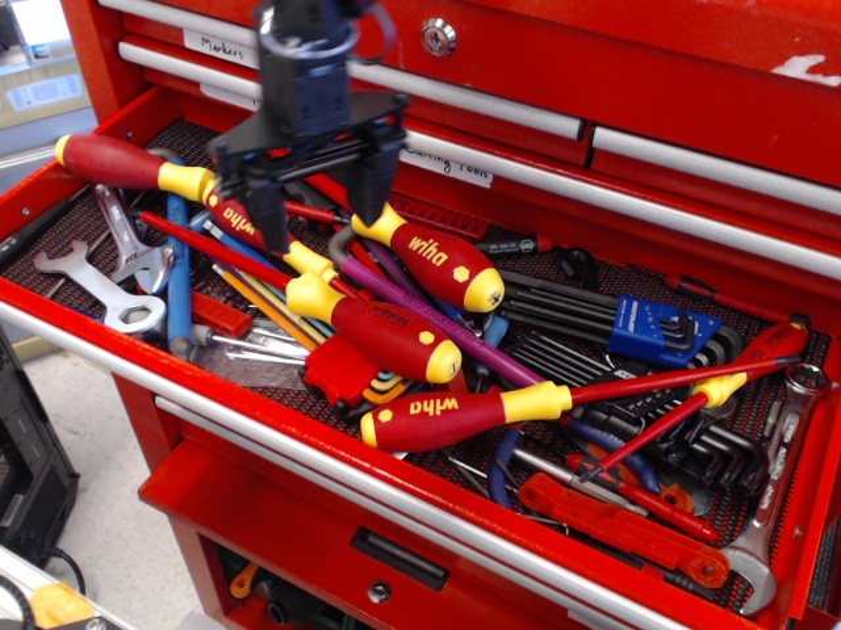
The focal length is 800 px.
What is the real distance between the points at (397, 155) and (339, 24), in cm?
8.2
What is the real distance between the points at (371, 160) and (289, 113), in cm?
5.3
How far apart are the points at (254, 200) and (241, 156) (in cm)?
2.1
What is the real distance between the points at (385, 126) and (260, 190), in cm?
7.1
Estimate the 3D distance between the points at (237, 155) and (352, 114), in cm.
5.9
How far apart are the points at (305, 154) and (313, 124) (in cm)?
2.7
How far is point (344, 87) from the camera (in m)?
0.35
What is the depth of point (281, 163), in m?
0.38
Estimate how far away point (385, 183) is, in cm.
40.7
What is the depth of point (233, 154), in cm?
35.6
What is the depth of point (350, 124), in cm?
37.4
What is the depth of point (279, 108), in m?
0.37
